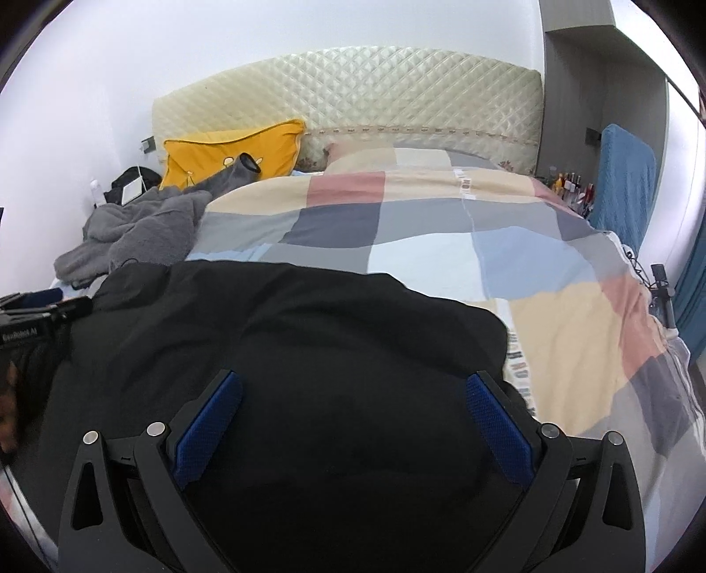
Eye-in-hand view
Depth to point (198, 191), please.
Roughly 69.9 centimeters

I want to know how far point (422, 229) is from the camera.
Roughly 49.2 centimeters

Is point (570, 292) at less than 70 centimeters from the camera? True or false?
True

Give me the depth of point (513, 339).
Roughly 30.8 centimeters

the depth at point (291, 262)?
Roughly 45.2 centimeters

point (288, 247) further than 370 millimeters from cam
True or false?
True

